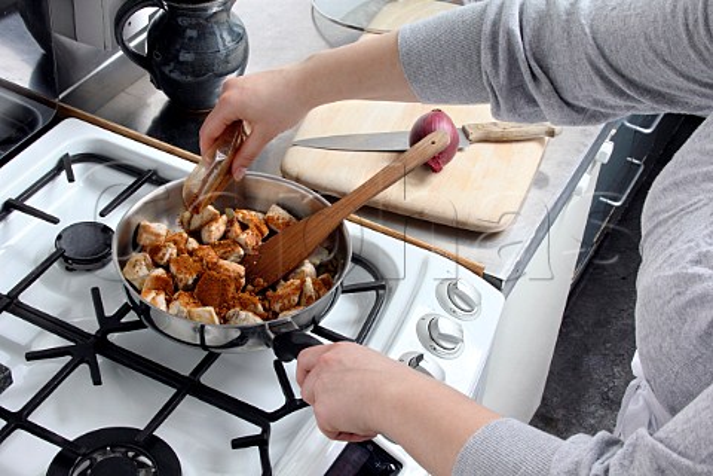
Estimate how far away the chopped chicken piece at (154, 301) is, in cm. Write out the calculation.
Edges: (142, 294), (167, 306)
Actual size ≈ 2.3 cm
Apparent size = √((167 - 142)² + (306 - 294)²) = 28 px
Focal length ≈ 990 px
Depth = focal length · actual size / apparent size = 990 · 2.3 / 28 = 81.3 cm
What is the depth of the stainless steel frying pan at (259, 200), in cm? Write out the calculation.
Edges: (112, 257), (351, 257)
Actual size ≈ 21.1 cm
Apparent size = 351 - 112 = 239 px
Depth = focal length · actual size / apparent size = 990 · 21.1 / 239 = 87.4 cm
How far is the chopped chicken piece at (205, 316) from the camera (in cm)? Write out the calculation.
Edges: (188, 316), (218, 316)
Actual size ≈ 2.4 cm
Apparent size = 218 - 188 = 30 px
Depth = focal length · actual size / apparent size = 990 · 2.4 / 30 = 79.2 cm
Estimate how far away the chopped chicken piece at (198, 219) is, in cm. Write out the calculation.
Edges: (181, 223), (220, 213)
Actual size ≈ 3.7 cm
Apparent size = √((220 - 181)² + (223 - 213)²) = 40 px
Depth = focal length · actual size / apparent size = 990 · 3.7 / 40 = 91.6 cm
